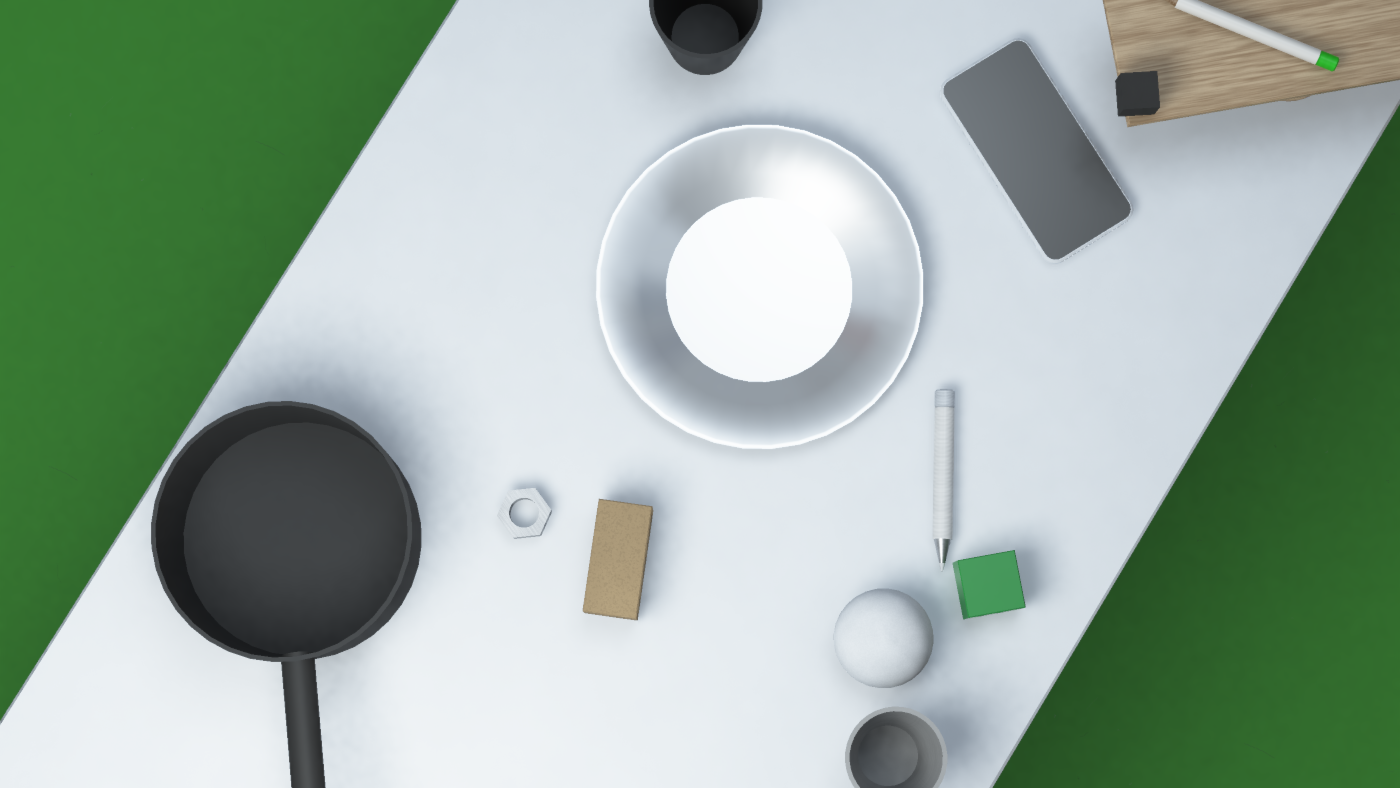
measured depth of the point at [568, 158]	2.02 meters
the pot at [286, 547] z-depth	1.99 meters
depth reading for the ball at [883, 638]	1.92 meters
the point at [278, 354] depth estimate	2.00 meters
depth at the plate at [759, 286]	2.01 meters
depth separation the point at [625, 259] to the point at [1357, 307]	0.71 meters
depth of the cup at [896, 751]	1.97 meters
